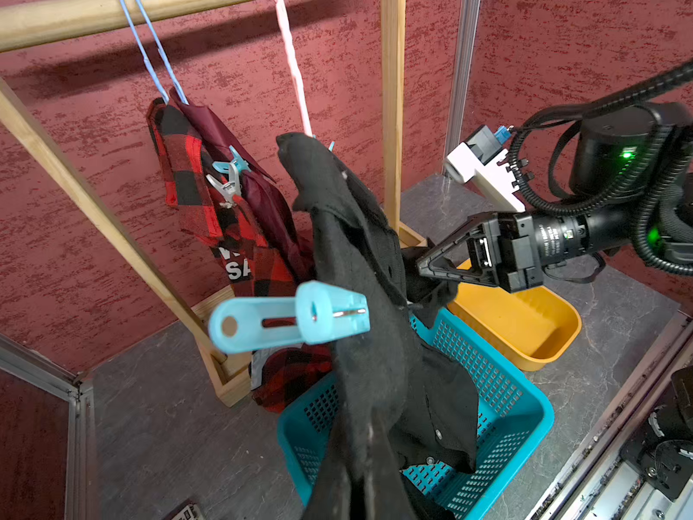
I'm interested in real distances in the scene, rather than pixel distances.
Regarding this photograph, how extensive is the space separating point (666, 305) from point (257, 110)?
3.110ft

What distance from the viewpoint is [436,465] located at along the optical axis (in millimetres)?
459

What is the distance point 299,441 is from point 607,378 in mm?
570

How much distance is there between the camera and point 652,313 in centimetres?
59.8

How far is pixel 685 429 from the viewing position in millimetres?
391

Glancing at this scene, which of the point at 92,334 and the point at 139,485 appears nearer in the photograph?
the point at 139,485

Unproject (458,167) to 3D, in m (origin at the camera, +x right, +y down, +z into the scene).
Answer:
(0.112, -0.086, 0.286)

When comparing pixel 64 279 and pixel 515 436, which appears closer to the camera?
pixel 515 436

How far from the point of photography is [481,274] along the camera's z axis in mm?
296

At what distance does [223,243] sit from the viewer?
414mm

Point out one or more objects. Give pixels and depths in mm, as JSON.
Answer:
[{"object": "plaid shirt", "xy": [181, 157], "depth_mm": 334}]

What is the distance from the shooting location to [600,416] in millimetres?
493

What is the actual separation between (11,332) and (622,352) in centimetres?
118.5

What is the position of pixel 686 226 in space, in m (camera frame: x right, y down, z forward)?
(0.278, -0.025, 0.227)

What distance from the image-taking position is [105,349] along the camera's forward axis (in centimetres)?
70.6

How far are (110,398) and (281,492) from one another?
16.73 inches

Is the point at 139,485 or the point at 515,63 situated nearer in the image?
the point at 139,485

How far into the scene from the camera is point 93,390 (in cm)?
64.9
